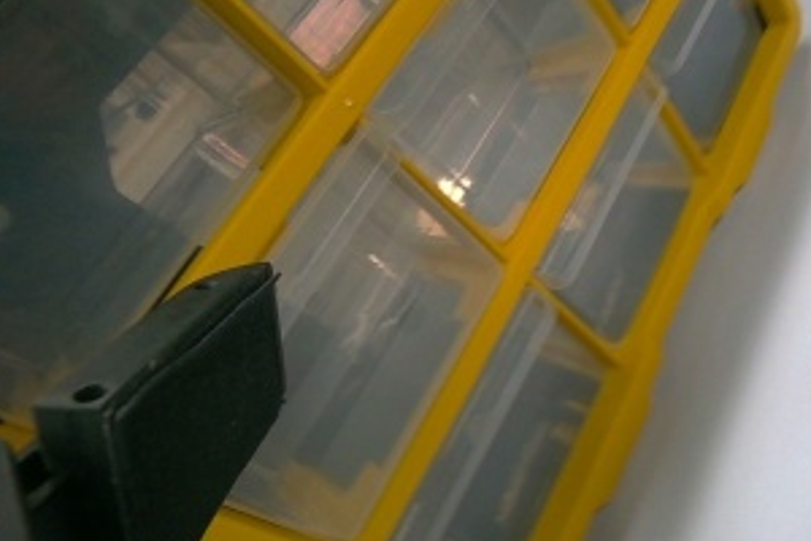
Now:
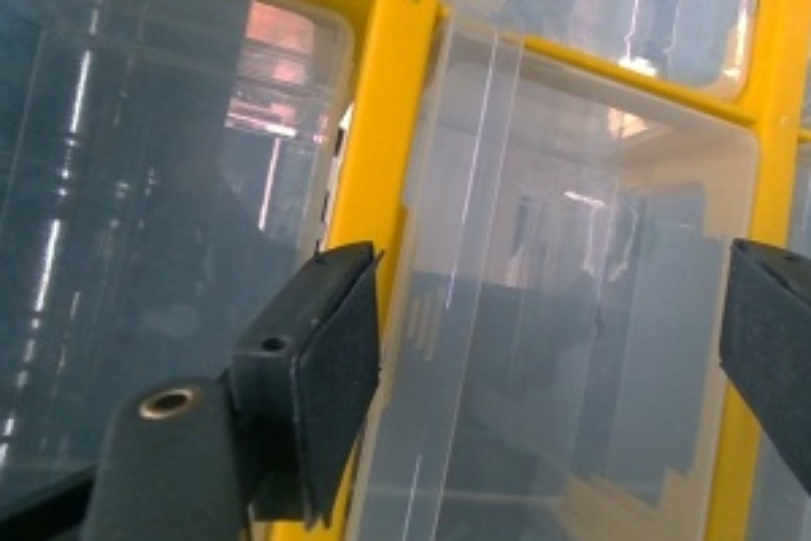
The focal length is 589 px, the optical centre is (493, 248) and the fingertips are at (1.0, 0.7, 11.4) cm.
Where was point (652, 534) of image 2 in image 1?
[341, 506]
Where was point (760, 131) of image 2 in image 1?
[508, 268]
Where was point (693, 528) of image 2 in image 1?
[368, 504]
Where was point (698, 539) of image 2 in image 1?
[369, 512]
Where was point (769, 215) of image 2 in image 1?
[491, 322]
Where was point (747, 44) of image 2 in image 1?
[522, 215]
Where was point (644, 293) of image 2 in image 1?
[398, 346]
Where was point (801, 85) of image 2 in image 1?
[540, 251]
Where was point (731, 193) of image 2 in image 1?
[477, 298]
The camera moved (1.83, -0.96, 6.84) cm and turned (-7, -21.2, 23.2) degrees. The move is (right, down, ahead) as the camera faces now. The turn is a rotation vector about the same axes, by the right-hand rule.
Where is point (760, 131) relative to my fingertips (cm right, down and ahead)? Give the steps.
Match in image 1: (508, 268)
Lens distortion: small
Without the rotation = (508, 268) rotated by (7, 21.2, -23.2) degrees = (725, 141)
Parallax in x = 725 - 760 = -35 px
Pixels from centre = 725 - 493 = 232 px
Depth = (focal length * move right - pixels from centre * move ahead) / parallax = (589 * 1.83 - 232 * 6.84) / (-35) = (1077.87 - 1586.88) / (-35) = -509.01 / (-35) = 14.5 cm
Right of the camera = (x - centre x) * depth / focal length = (760 - 493) * 14.5 / 589 = 6.6 cm
Down from the camera = (y - centre y) * depth / focal length = (131 - 248) * 14.5 / 589 = -2.9 cm
From the fingertips = (right, down, depth) - fingertips = (6.6, -2.9, 14.5) - (1.0, 0.7, 11.4) = (5.6, -3.6, 3.1) cm
Between the fingers? no
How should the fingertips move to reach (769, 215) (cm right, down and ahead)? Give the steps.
Match in image 1: (491, 322)
Lens distortion: small
Without the rotation = (491, 322) rotated by (7, 21.2, -23.2) degrees = (730, 202)
Parallax in x = 730 - 769 = -39 px
Pixels from centre = 730 - 493 = 237 px
Depth = (focal length * move right - pixels from centre * move ahead) / parallax = (589 * 1.83 - 237 * 6.84) / (-39) = (1077.87 - 1621.08) / (-39) = -543.21 / (-39) = 13.9 cm
Right of the camera = (x - centre x) * depth / focal length = (769 - 493) * 13.9 / 589 = 6.5 cm
Down from the camera = (y - centre y) * depth / focal length = (215 - 248) * 13.9 / 589 = -0.8 cm
From the fingertips = (right, down, depth) - fingertips = (6.5, -0.8, 13.9) - (1.0, 0.7, 11.4) = (5.5, -1.5, 2.5) cm
Between the fingers? no
